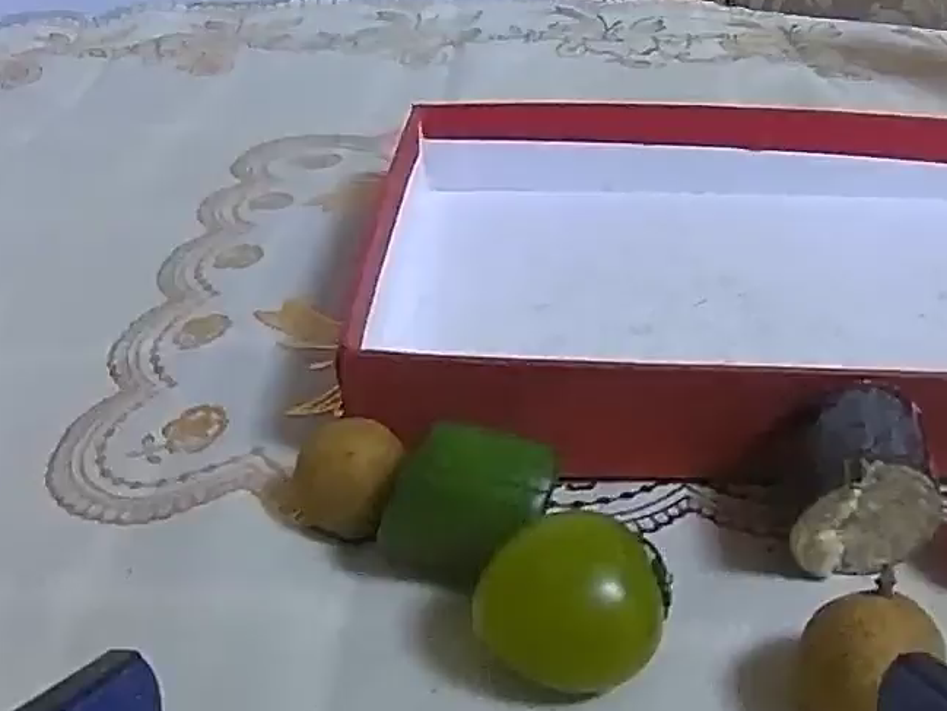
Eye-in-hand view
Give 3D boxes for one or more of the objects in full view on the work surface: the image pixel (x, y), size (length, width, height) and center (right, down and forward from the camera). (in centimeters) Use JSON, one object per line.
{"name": "green tomato", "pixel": [574, 603], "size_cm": [3.3, 2.2, 2.8], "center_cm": [1.8, 5.0, 19.6]}

